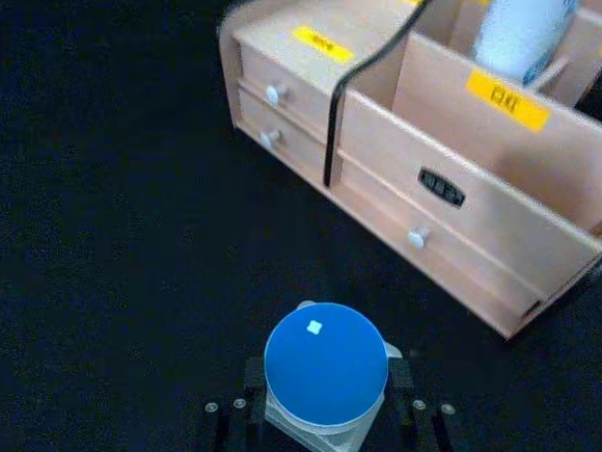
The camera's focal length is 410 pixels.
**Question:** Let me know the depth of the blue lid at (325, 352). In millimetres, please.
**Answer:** about 156 mm

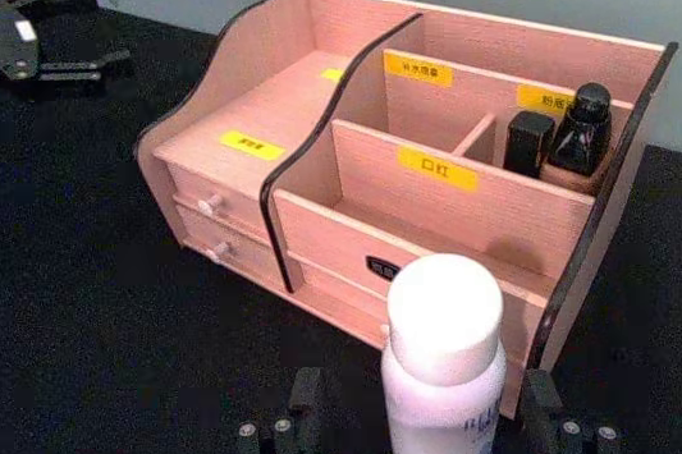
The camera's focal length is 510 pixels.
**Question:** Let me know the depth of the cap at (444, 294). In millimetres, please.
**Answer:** about 153 mm

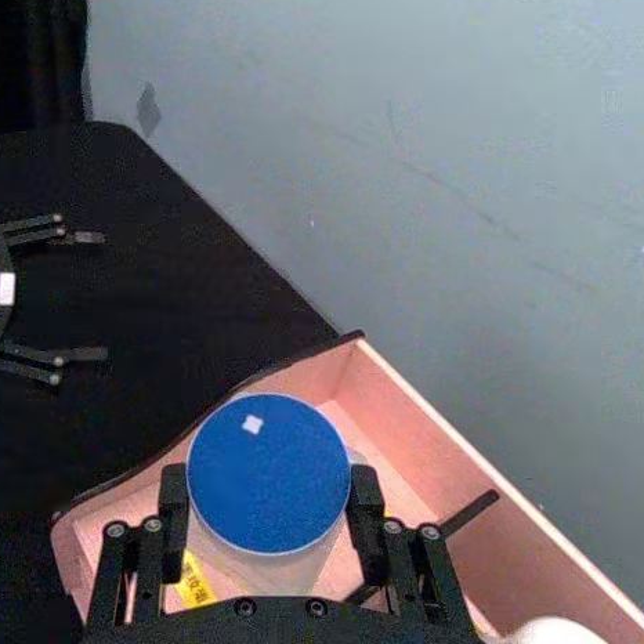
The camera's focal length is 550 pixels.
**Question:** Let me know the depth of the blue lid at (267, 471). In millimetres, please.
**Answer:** about 154 mm

